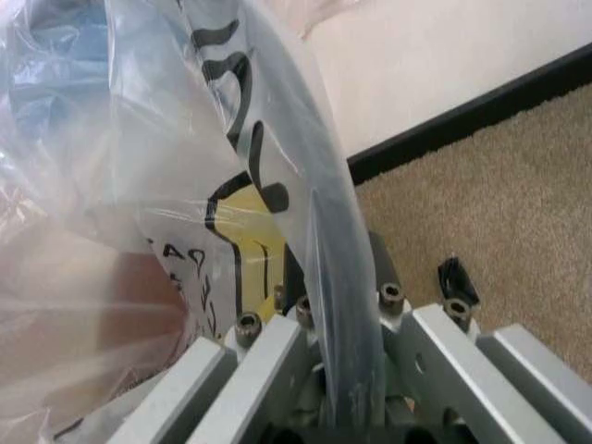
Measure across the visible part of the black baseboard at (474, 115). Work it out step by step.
Real span: about 3.9 cm
Edge pixels: (468, 103), (480, 128)
Apparent span = sqrt((480 - 468)^2 + (128 - 103)^2) = 28 px
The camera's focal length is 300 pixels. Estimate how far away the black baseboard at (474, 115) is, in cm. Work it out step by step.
Depth = focal length * real span / apparent span = 300 * 3.9 / 28 = 41.8 cm
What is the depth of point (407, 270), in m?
0.432
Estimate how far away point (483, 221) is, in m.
0.409
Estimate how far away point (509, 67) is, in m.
0.402
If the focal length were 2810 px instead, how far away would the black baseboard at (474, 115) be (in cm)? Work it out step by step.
Depth = focal length * real span / apparent span = 2810 * 3.9 / 28 = 391.4 cm
